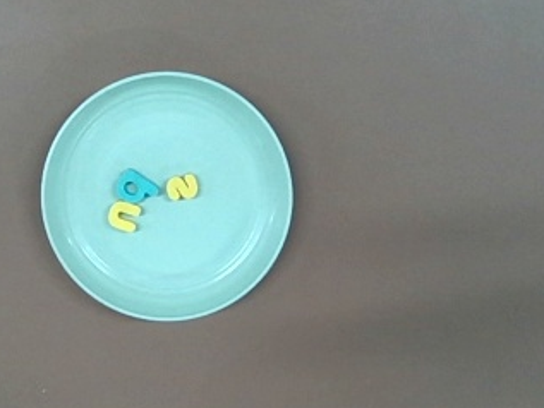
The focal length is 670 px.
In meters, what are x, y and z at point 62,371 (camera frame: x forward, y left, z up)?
(0.556, 0.184, -0.147)

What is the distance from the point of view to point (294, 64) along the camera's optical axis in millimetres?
541

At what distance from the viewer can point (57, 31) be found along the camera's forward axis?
0.51m

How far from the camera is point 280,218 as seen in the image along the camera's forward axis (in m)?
0.54

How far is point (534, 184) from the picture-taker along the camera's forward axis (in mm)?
585

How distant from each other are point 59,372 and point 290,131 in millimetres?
287

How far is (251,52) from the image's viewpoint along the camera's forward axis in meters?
0.54

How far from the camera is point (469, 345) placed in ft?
1.98

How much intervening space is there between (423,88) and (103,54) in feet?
0.83

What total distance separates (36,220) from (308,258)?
0.23m

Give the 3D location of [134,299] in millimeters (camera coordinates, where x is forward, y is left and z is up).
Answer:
(542, 115, -79)

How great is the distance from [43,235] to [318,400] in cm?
28.2

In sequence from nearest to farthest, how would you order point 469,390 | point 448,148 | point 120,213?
point 120,213 → point 448,148 → point 469,390

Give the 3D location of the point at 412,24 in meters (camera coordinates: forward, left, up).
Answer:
(0.549, -0.106, 0.137)

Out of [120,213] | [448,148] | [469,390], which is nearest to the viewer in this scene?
[120,213]

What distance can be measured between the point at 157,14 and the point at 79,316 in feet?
0.84

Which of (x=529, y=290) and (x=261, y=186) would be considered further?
(x=529, y=290)

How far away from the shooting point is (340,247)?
57.1 centimetres

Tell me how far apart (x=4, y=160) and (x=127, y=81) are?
0.12m

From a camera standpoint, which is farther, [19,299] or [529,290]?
[529,290]

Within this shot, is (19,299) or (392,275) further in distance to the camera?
(392,275)

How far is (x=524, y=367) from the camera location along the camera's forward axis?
0.61 m

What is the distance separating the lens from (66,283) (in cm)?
54.4
